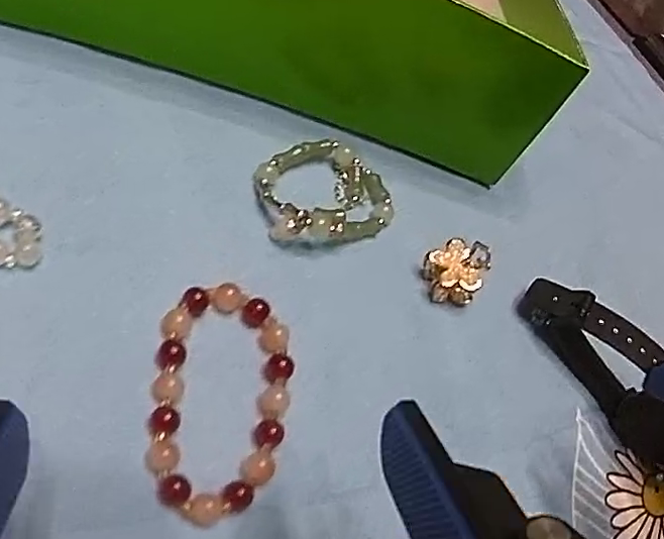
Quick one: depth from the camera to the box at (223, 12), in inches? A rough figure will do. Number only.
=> 8
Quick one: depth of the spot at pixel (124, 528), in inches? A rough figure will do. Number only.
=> 5
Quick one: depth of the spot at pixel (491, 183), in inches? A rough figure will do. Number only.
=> 11
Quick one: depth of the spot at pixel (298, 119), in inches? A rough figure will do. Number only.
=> 10
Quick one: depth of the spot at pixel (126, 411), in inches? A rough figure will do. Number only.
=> 6
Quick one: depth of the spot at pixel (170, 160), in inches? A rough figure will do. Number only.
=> 8
